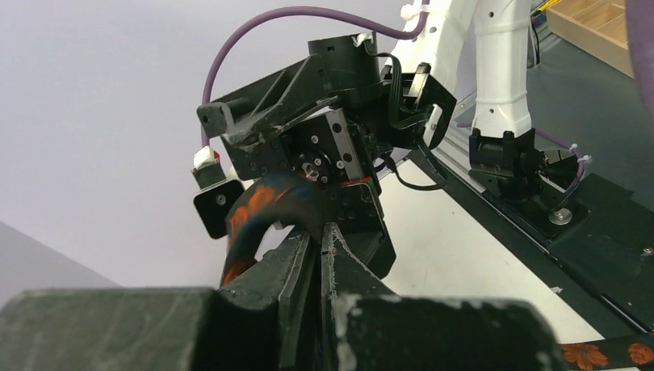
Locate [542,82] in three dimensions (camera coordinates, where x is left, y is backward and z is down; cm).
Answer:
(-44.5, -71.4, -21.2)

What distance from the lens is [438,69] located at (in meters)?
0.326

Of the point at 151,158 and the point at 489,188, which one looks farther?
the point at 151,158

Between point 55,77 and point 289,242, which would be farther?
point 55,77

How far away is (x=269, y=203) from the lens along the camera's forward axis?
4.95 inches

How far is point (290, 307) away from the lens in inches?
2.81

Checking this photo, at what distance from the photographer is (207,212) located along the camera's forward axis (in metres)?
0.280

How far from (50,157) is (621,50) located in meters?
1.024

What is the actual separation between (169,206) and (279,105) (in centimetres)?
66.3

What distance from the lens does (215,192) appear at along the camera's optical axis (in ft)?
0.921

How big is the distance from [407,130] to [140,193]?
60.1 cm

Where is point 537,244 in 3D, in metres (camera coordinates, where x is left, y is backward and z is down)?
(-0.313, -0.512, 0.088)

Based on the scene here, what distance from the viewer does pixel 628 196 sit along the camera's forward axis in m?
0.482

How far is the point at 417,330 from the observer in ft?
0.101

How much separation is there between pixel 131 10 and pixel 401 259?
0.613 meters

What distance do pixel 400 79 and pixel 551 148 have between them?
17.53 inches

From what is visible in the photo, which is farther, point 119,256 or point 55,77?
point 119,256

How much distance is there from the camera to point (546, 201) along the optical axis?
0.537 m

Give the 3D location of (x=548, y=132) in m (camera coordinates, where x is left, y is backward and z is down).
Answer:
(-0.402, -0.625, -0.095)

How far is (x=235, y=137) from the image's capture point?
145 millimetres

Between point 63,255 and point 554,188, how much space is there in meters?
0.928

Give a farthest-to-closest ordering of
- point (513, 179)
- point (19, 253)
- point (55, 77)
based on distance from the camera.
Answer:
point (19, 253) → point (55, 77) → point (513, 179)

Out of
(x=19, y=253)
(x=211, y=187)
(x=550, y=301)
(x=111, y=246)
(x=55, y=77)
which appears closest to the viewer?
(x=211, y=187)
